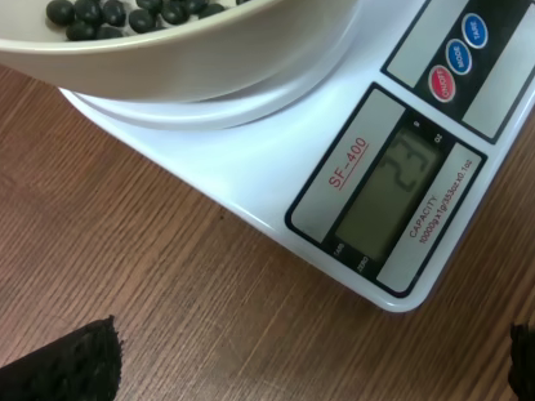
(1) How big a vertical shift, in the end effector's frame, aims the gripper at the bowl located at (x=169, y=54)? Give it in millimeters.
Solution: 61 millimeters up
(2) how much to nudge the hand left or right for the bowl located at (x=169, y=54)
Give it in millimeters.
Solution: 32 millimeters to the left
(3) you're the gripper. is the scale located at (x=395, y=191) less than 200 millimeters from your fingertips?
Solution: yes
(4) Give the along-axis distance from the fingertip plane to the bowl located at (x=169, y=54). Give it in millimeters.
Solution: 22 millimeters
